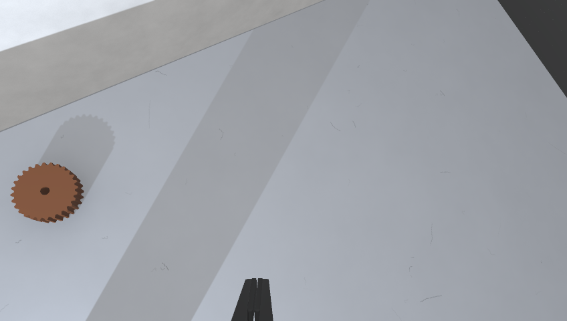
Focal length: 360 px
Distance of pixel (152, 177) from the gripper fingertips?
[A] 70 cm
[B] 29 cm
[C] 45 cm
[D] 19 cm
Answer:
D
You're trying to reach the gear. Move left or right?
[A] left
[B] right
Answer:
A
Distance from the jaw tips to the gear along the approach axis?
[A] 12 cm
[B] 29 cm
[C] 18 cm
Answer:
A
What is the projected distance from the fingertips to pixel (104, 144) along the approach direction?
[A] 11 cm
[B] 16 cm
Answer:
B
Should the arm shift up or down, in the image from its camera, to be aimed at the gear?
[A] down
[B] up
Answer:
B
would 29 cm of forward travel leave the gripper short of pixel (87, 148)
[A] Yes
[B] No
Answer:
B
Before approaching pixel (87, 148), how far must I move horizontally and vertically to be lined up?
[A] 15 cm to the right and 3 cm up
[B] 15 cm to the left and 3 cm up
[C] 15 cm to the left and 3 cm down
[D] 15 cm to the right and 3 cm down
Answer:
B
